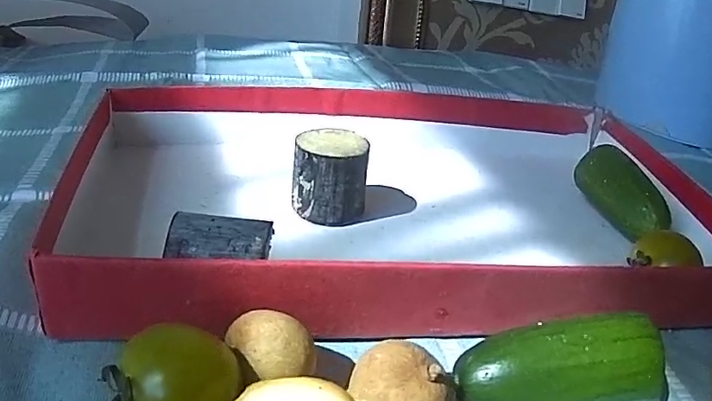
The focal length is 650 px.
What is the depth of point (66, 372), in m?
0.197
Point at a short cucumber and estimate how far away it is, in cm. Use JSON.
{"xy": [586, 367], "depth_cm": 18.0}
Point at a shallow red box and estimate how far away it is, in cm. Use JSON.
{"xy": [494, 243], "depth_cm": 28.7}
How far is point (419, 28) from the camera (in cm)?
71.3
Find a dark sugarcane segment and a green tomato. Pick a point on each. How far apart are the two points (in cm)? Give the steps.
Dark sugarcane segment: pixel (331, 157), depth ≈ 26.6 cm
Green tomato: pixel (173, 379), depth ≈ 16.5 cm
Gap across the image ≈ 9.3 cm
Depth gap = 26.6 − 16.5 = 10.1 cm
Straight-line distance = √(gap across the image² + depth gap²) = √(9.3² + 10.1²) = 13.7 cm
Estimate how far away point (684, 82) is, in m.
0.469
